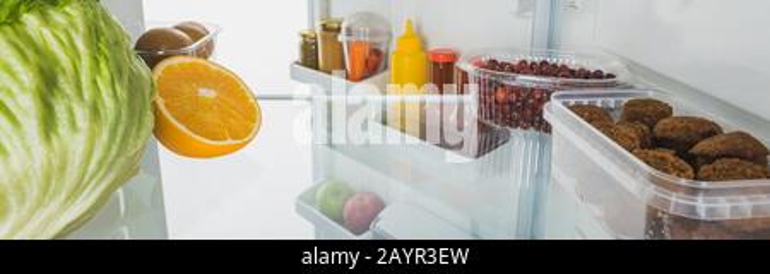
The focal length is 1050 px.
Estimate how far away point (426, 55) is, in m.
1.255
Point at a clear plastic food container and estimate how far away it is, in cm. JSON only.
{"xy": [533, 81], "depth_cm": 104.1}
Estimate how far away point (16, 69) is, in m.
0.760
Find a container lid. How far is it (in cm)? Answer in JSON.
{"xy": [548, 57], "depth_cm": 113.1}
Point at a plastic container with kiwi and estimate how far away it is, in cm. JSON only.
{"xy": [177, 41], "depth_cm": 110.9}
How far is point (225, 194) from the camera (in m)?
0.936
